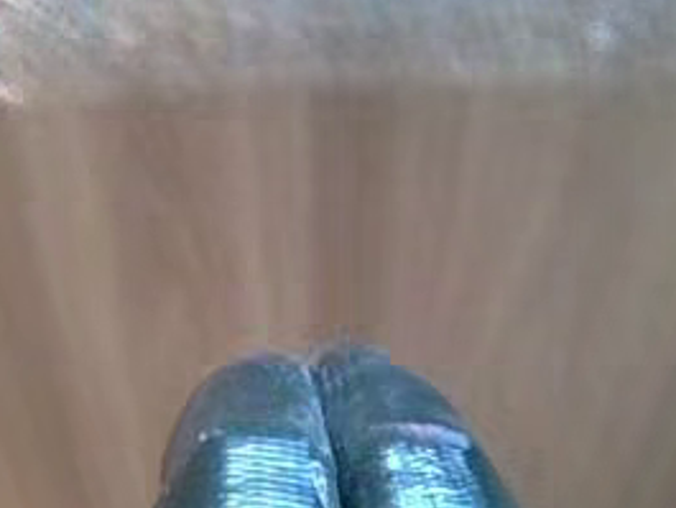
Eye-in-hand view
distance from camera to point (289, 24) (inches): 10.6
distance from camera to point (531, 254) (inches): 14.9
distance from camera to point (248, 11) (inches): 10.4
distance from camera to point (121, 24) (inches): 10.6
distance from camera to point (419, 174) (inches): 14.1
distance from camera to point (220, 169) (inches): 14.3
